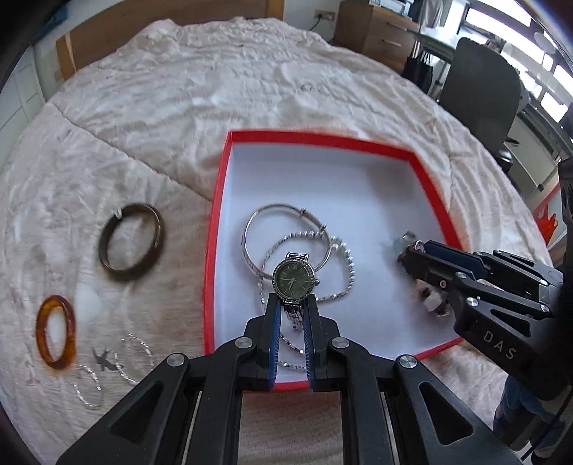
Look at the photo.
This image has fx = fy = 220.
Measured from the camera, the surface at (381, 310) is six inches away.
The camera is separated from the surface at (367, 343) by six inches.
From where the picture was taken, the surface at (288, 302) is about four inches away.
Relative to the camera, the surface at (242, 57) sits at a depth of seventeen inches.
The surface at (455, 276) sits four inches from the camera.
